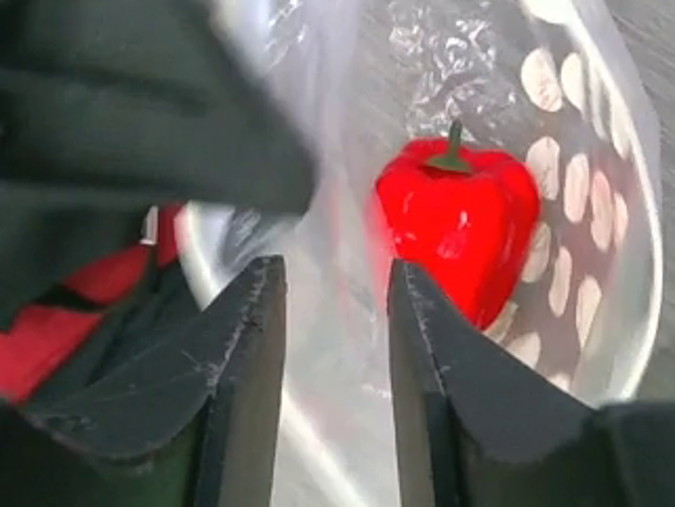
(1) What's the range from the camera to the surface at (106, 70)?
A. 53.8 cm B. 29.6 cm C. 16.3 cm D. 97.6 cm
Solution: C. 16.3 cm
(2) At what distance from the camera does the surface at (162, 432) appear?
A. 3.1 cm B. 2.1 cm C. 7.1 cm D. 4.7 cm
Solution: C. 7.1 cm
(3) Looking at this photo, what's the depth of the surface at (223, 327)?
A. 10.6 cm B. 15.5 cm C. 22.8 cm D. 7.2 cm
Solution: A. 10.6 cm
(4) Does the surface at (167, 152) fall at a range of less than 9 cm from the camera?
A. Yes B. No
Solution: B. No
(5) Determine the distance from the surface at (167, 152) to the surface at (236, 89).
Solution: 2.0 cm
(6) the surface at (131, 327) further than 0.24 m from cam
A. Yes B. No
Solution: A. Yes
